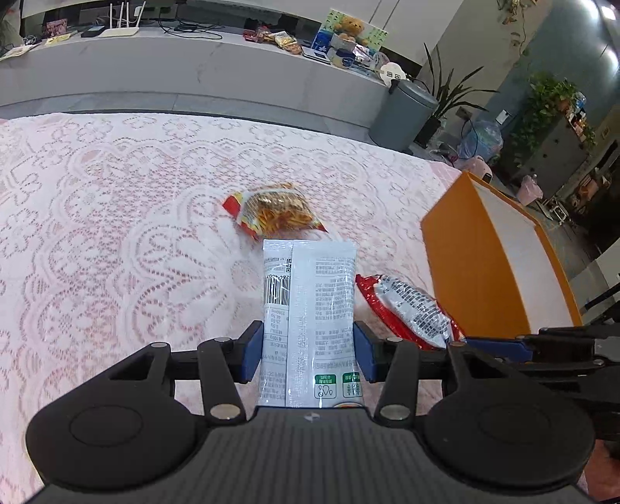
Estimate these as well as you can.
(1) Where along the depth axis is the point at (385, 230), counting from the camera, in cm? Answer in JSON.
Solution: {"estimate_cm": 38.6}
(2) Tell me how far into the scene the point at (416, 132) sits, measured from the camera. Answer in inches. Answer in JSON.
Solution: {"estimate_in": 56.1}
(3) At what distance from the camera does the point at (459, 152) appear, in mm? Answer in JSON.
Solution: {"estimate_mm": 2023}
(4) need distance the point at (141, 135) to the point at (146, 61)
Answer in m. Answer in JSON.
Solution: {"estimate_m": 1.094}
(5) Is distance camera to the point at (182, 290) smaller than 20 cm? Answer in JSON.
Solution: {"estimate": false}
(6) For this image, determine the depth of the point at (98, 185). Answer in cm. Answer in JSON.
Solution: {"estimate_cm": 25.9}
